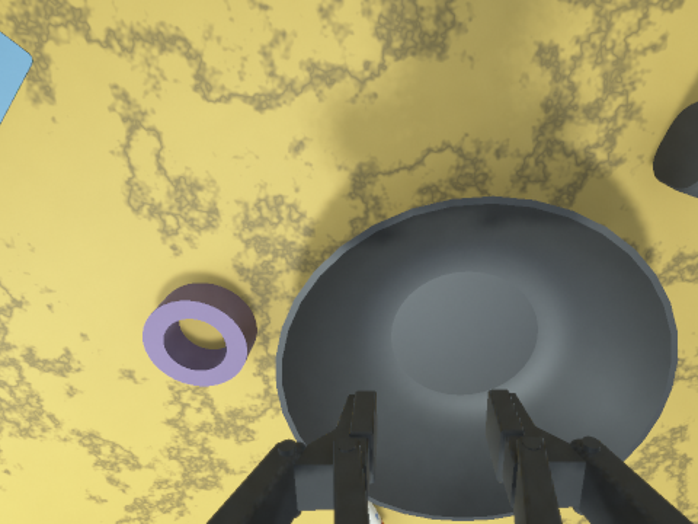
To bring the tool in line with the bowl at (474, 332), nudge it right.
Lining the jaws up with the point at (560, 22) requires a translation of 58mm right and 124mm up.
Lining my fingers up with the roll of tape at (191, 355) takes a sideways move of 123mm left.
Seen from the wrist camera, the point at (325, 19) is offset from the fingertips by 40mm left.
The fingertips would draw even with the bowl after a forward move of 107mm.
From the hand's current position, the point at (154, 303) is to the left.
